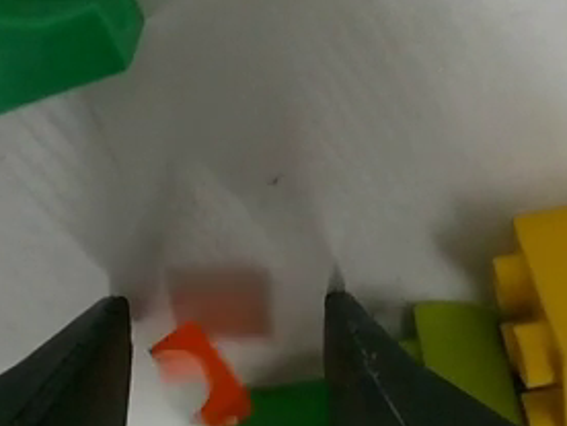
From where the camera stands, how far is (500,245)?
0.457 ft

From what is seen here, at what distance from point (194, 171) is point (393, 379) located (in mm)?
48

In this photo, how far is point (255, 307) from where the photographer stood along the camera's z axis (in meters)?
0.15

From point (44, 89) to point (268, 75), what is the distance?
33 mm

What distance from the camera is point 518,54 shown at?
117 mm

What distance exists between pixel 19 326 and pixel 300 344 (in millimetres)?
53

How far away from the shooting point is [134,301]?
0.15m

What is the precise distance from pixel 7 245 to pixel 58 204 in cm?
1.4

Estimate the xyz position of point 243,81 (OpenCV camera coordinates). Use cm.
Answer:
(-0.6, -1.9, 12.0)

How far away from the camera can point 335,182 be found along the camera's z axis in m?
0.13

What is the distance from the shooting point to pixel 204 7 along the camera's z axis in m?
0.11

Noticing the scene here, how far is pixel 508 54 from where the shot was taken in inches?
4.61

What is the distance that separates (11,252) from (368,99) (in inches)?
2.67

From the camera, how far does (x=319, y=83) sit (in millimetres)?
120

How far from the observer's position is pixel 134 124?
0.410ft

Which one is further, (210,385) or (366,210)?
(210,385)

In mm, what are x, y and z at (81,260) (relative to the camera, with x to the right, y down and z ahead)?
(-36, 8, 142)

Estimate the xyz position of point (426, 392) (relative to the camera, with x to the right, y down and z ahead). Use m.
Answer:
(0.017, 0.021, 0.098)

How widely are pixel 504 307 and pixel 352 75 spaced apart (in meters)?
0.05
